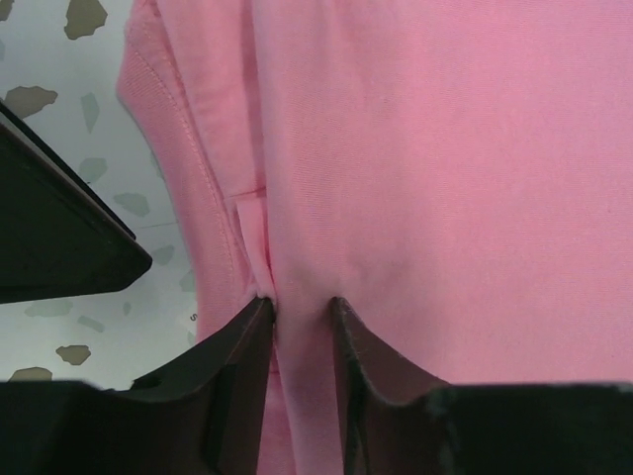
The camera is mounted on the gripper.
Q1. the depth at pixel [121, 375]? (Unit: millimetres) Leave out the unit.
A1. 156

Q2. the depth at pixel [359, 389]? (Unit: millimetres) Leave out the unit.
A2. 67

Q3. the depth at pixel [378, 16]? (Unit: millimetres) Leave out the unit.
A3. 140

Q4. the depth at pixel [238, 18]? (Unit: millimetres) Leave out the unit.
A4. 143

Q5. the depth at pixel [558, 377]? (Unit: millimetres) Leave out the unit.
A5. 147

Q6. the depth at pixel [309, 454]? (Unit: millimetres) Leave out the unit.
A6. 143

